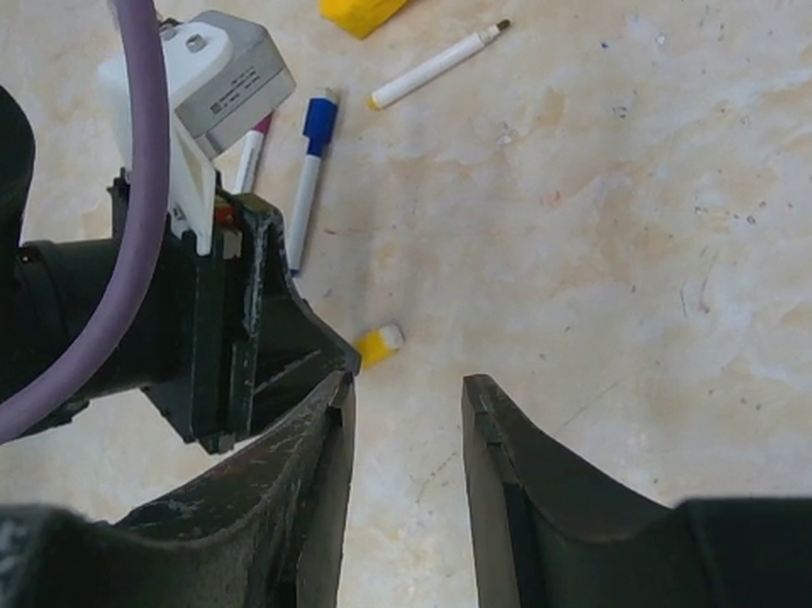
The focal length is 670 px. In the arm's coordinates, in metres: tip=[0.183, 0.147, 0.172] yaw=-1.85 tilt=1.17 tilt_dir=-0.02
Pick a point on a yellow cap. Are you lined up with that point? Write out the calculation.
Yellow cap: pixel (380, 341)
Spot straight below the gripper: (604, 425)
Error right in the image: about -0.110 m
Error up in the image: about 0.044 m
Image right, in the arm's axes = (cos(yaw), sin(yaw)) = (cos(-1.85), sin(-1.85)) = (-0.276, -0.961)
Image up, in the arm's axes = (-sin(yaw), cos(yaw)) = (0.961, -0.276)
Move = error right * image right + error up * image up = -0.110 * (-0.276, -0.961) + 0.044 * (0.961, -0.276) = (0.073, 0.094) m
Target = tip + move = (0.183, 0.147) + (0.073, 0.094) = (0.256, 0.241) m
Length of the move = sqrt(0.073^2 + 0.094^2) = 0.119 m
Lined up (within 0.02 m)? 0.119 >= 0.02, so no
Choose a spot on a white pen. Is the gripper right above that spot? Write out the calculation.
White pen: pixel (434, 66)
Spot straight below the gripper: (604, 425)
Error right in the image: about -0.076 m
Error up in the image: about 0.187 m
Image right, in the arm's axes = (cos(yaw), sin(yaw)) = (cos(-1.85), sin(-1.85)) = (-0.276, -0.961)
Image up, in the arm's axes = (-sin(yaw), cos(yaw)) = (0.961, -0.276)
Move = error right * image right + error up * image up = -0.076 * (-0.276, -0.961) + 0.187 * (0.961, -0.276) = (0.201, 0.021) m
Target = tip + move = (0.183, 0.147) + (0.201, 0.021) = (0.384, 0.168) m
Length of the move = sqrt(0.201^2 + 0.021^2) = 0.202 m
Lined up (within 0.02 m)? 0.202 >= 0.02, so no
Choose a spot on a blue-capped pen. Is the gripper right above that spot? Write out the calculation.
Blue-capped pen: pixel (309, 183)
Spot straight below the gripper: (604, 425)
Error right in the image: about -0.157 m
Error up in the image: about 0.138 m
Image right, in the arm's axes = (cos(yaw), sin(yaw)) = (cos(-1.85), sin(-1.85)) = (-0.276, -0.961)
Image up, in the arm's axes = (-sin(yaw), cos(yaw)) = (0.961, -0.276)
Move = error right * image right + error up * image up = -0.157 * (-0.276, -0.961) + 0.138 * (0.961, -0.276) = (0.176, 0.113) m
Target = tip + move = (0.183, 0.147) + (0.176, 0.113) = (0.359, 0.260) m
Length of the move = sqrt(0.176^2 + 0.113^2) = 0.209 m
Lined up (within 0.02 m)? 0.209 >= 0.02, so no
